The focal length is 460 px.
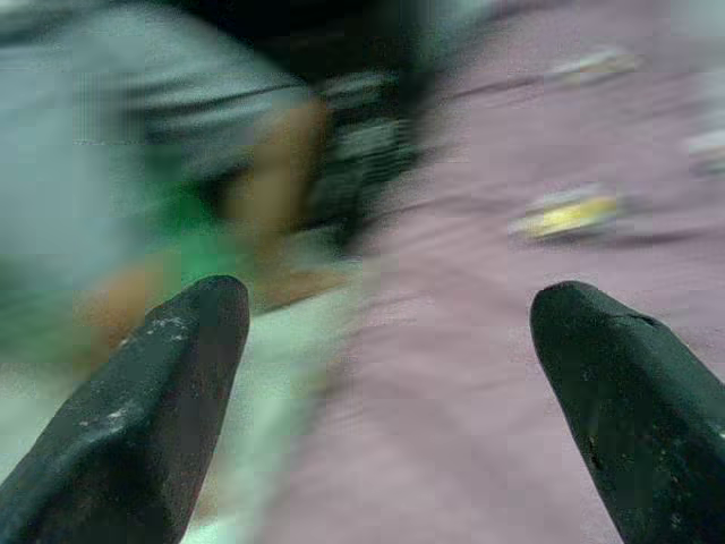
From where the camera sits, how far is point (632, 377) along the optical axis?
68 mm

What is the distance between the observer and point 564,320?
0.294ft

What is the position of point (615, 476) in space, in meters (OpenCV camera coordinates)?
(0.039, 0.032, 0.072)

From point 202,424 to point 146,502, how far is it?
15 millimetres

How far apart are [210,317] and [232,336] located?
0.016 m

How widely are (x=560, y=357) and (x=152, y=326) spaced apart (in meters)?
0.075

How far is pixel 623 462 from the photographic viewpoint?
0.228 ft

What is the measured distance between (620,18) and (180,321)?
1.285m

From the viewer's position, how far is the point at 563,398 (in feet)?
0.293

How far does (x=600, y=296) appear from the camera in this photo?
87 mm

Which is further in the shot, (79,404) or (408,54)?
(408,54)

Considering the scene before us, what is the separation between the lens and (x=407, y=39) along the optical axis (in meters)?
0.950

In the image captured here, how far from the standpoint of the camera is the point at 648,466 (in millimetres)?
64

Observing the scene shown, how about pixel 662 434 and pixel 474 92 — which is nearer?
pixel 662 434

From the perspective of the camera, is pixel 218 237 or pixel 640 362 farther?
pixel 218 237

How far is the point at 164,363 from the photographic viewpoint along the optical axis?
0.064 meters

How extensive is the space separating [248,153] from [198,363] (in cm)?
83.1

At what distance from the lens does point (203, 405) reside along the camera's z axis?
7.5 centimetres

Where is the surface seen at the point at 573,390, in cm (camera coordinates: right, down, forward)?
(3.9, 2.2, 8.5)

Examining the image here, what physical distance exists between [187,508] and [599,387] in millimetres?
69

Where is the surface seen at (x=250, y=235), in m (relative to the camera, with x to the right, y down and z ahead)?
(-0.228, -0.071, 0.925)
